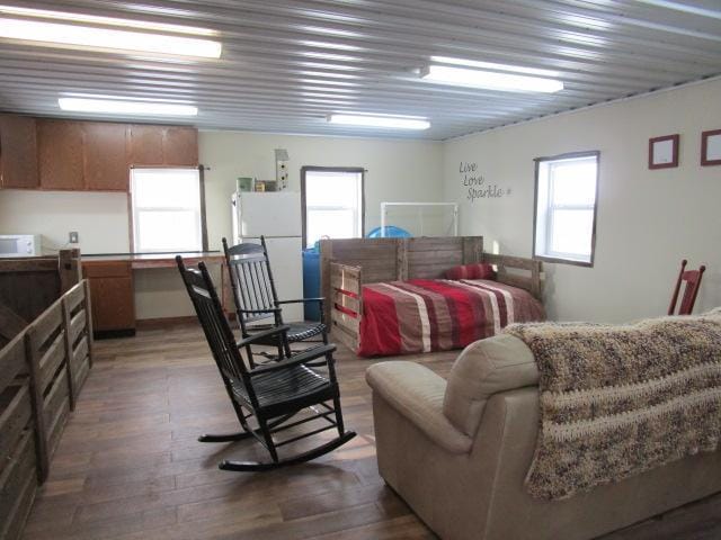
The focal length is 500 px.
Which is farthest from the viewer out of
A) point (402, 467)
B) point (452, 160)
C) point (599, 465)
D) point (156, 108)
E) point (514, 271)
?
point (452, 160)

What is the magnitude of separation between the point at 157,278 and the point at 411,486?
14.7 ft

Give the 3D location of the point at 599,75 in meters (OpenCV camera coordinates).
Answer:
(1.73, -1.40, 3.62)

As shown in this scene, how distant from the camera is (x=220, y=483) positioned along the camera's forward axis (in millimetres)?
2383

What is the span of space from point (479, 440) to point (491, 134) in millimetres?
4896

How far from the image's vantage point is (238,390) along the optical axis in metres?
2.48

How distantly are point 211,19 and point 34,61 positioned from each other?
57.5 inches

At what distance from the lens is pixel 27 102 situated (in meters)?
4.35

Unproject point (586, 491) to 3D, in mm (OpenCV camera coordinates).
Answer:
(766, 751, 1700)

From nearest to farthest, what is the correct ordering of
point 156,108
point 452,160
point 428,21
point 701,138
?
point 428,21 → point 701,138 → point 156,108 → point 452,160

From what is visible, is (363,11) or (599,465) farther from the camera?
(363,11)

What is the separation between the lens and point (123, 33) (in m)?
2.72

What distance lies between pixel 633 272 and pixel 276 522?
11.8ft

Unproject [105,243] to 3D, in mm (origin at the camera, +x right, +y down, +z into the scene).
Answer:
(-2794, -290, 5488)

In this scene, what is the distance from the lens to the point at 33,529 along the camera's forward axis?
2039 mm

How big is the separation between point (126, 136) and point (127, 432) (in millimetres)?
3466

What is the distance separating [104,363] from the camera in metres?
4.28

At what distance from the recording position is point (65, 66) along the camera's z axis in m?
3.31

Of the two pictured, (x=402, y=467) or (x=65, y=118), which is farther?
(x=65, y=118)

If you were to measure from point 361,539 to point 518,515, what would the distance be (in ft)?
2.12

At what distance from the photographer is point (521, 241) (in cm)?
554

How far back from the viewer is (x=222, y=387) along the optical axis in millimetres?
3688

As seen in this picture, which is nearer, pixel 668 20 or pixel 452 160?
pixel 668 20
